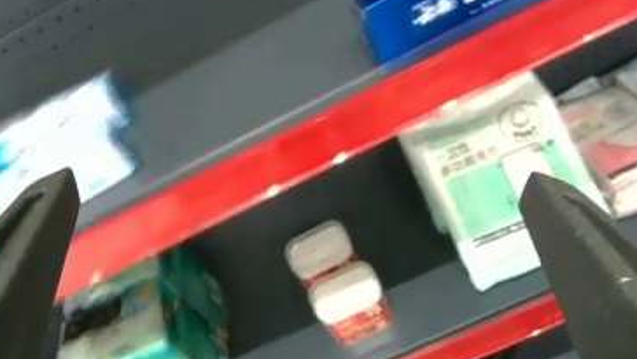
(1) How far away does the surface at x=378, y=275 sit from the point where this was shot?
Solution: 768 mm.
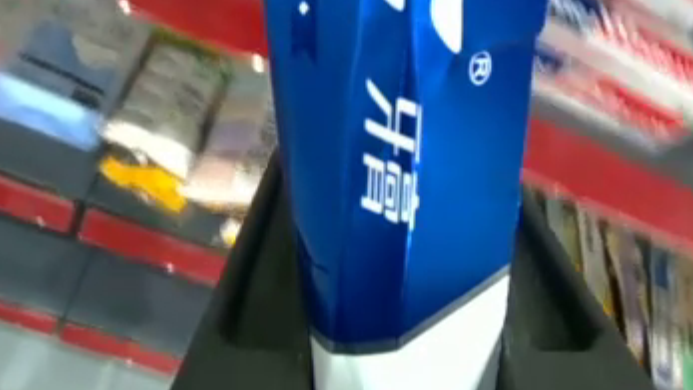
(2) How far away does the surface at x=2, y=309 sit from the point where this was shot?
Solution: 988 mm.
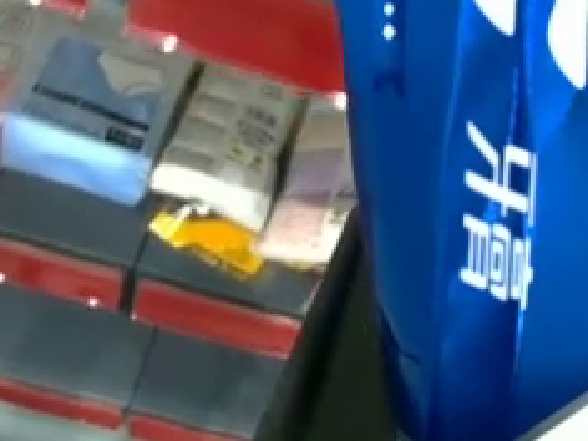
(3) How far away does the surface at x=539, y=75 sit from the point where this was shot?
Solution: 59 mm.
